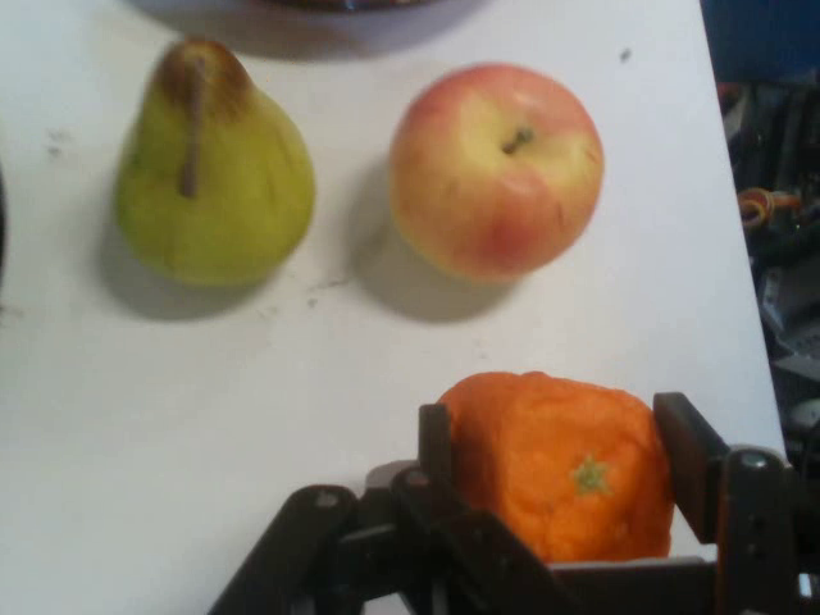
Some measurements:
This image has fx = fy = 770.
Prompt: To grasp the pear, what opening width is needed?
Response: 6.5 cm

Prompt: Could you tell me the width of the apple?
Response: 7.7 cm

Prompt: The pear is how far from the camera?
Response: 24.9 cm

